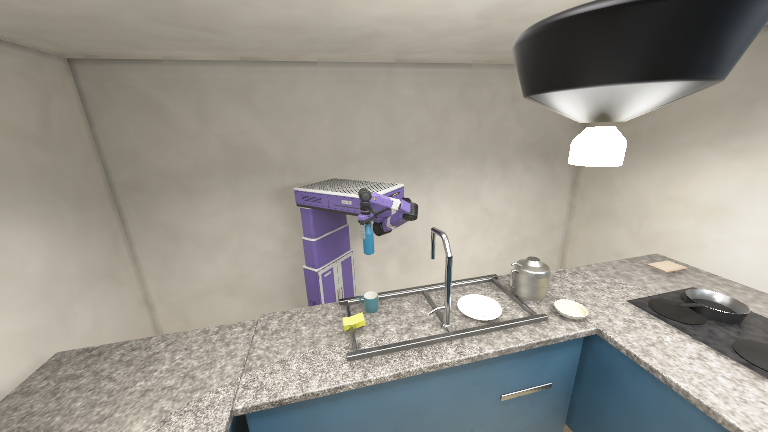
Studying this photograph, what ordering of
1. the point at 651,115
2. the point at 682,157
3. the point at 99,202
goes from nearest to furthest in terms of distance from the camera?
1. the point at 99,202
2. the point at 682,157
3. the point at 651,115

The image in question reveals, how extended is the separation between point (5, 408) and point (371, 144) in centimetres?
273.6

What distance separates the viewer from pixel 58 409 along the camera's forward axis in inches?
50.43

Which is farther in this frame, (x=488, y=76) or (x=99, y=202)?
(x=488, y=76)

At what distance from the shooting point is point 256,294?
2.991m

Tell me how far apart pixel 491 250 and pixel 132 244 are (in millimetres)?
3781

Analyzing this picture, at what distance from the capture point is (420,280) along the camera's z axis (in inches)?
134.35

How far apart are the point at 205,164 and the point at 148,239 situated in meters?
0.892

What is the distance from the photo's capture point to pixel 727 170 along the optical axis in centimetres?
218.8

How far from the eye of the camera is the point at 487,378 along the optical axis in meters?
1.631

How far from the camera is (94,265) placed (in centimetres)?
217.6

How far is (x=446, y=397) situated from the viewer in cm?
159.9

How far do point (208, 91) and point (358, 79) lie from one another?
50.70 inches

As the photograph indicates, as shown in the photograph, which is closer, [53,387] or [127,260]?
[53,387]

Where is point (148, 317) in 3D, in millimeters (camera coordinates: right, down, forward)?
(-2298, 990, 2743)

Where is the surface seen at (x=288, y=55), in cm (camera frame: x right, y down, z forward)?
(-76.8, -129.1, 226.2)

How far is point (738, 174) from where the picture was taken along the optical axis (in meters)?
2.133

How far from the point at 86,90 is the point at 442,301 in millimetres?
3164

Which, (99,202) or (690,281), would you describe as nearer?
(690,281)

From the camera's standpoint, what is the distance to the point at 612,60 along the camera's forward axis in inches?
17.87

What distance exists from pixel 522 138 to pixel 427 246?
64.03 inches

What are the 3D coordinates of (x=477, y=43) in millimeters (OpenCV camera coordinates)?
(703, -1297, 2114)

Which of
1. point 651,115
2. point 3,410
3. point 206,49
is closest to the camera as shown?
point 3,410
